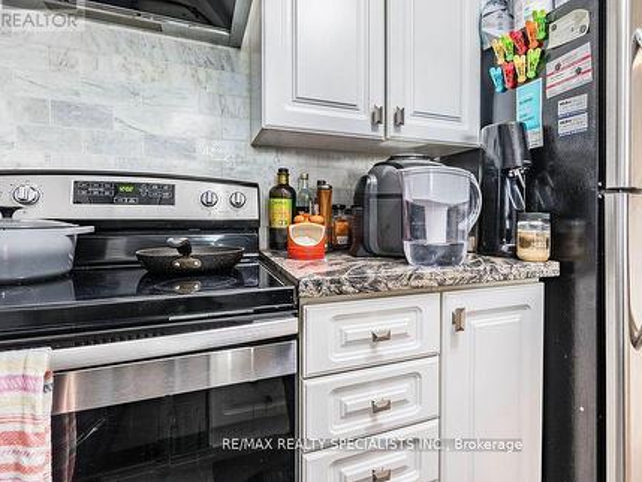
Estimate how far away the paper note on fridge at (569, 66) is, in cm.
110.6
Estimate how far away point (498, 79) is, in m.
1.38
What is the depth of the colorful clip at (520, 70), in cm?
127.5
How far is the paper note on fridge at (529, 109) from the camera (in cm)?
123.6
